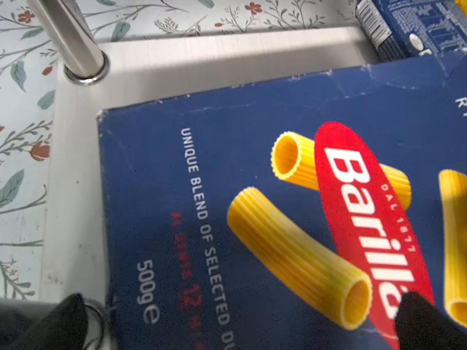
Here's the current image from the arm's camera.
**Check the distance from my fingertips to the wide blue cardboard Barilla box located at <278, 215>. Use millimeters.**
My estimate: 33 mm.

